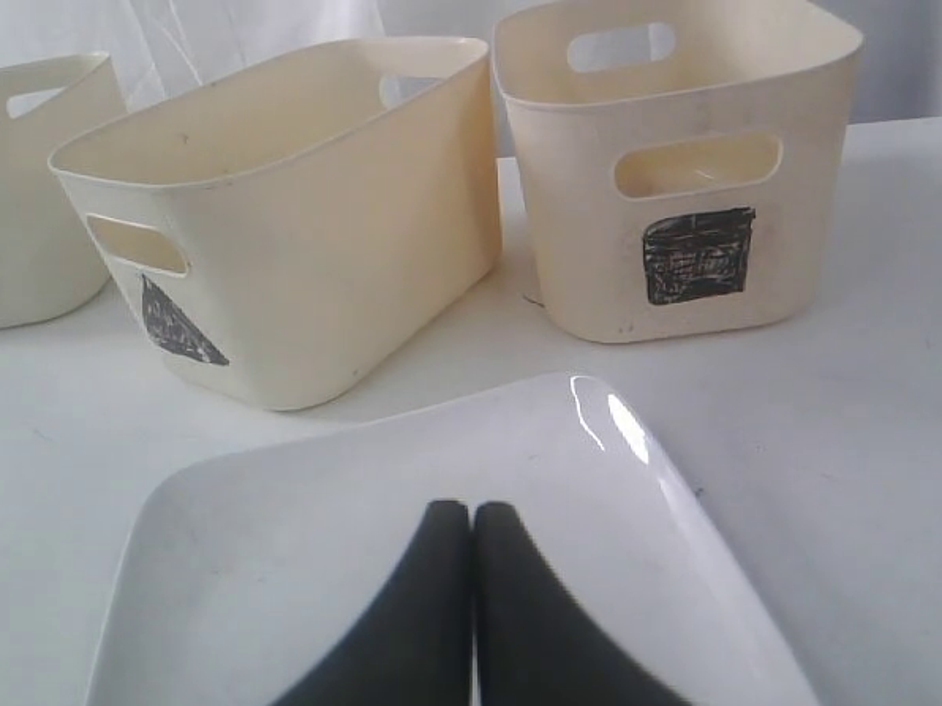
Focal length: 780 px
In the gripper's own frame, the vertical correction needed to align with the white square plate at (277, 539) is 140 millimeters down.
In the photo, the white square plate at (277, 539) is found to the left of the gripper.
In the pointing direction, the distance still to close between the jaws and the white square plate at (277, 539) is 216 millimeters.
